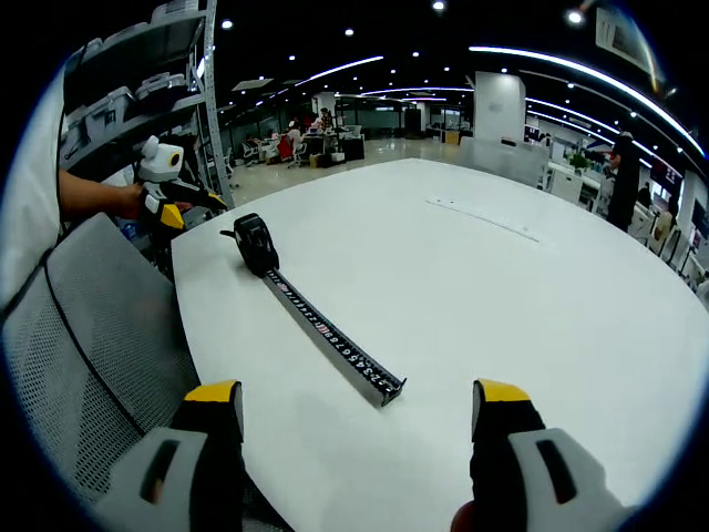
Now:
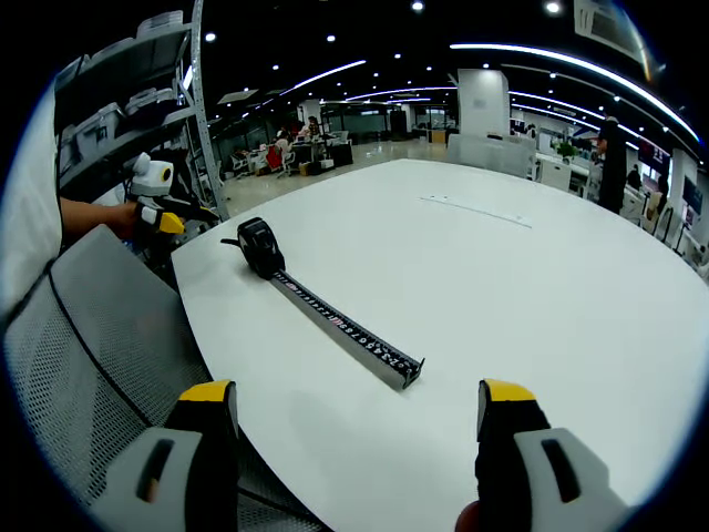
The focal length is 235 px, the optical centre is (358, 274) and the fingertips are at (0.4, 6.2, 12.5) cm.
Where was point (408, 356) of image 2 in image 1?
[390, 373]
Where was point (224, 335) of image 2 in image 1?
[215, 333]
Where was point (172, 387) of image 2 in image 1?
[159, 386]
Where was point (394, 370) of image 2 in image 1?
[375, 387]
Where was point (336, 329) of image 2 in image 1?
[321, 337]
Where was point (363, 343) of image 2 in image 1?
[347, 354]
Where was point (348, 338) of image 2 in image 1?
[332, 348]
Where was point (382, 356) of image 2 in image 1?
[364, 370]
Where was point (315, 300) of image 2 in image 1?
[304, 304]
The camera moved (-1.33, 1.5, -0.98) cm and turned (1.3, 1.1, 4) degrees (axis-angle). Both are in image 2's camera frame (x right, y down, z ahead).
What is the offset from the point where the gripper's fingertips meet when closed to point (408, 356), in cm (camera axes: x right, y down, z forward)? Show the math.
In image 1: (390, 373)
Lens distortion: too large to triangulate
Depth by eye ~ 19.5 cm
Right of the camera ~ 4.4 cm
Down from the camera ~ 7.2 cm
From the fingertips = (right, down, depth) - fingertips = (4.4, 7.2, 19.5) - (0.4, 6.2, 12.5) = (4.0, 1.0, 7.0) cm
Between the fingers? no
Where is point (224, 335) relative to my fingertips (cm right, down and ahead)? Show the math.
In image 1: (215, 333)
Lens distortion: too large to triangulate
Depth by eye ~ 25.3 cm
Right of the camera ~ -16.8 cm
Down from the camera ~ 7.6 cm
From the fingertips = (right, down, depth) - fingertips = (-16.8, 7.6, 25.3) - (0.4, 6.2, 12.5) = (-17.2, 1.4, 12.8) cm
Between the fingers? no
